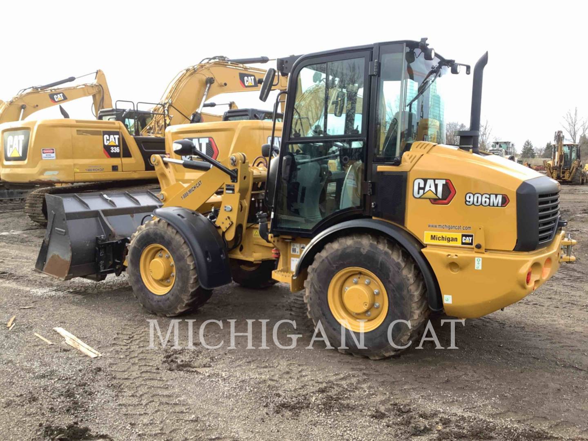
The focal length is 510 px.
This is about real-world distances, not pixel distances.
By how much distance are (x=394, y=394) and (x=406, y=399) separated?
0.31ft

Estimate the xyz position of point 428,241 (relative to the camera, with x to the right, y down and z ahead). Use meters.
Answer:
(0.95, 0.15, 3.59)

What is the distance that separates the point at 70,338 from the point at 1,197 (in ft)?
36.7

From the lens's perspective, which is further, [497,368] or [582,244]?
[582,244]

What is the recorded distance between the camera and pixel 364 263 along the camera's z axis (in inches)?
147

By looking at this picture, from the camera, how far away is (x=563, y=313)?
204 inches

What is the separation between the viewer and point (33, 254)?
26.9ft

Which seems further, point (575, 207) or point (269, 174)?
point (575, 207)

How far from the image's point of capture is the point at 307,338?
4414 mm

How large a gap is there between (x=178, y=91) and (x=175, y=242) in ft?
26.8

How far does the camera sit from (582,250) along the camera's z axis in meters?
8.52

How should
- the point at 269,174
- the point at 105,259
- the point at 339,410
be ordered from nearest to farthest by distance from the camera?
the point at 339,410, the point at 269,174, the point at 105,259

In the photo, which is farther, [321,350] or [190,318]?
[190,318]

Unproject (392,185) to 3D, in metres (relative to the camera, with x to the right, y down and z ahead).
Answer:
(0.72, -0.26, 3.72)

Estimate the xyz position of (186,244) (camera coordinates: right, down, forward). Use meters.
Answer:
(-0.98, 0.22, 4.65)

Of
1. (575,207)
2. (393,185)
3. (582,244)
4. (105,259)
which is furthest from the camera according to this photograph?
(575,207)

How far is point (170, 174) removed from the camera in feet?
19.1

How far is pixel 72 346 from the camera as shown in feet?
13.8

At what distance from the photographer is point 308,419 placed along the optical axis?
306 cm

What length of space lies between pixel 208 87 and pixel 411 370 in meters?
9.98

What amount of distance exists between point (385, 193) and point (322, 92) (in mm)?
1003

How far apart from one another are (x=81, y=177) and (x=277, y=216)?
23.8 ft

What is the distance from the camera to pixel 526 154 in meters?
55.8
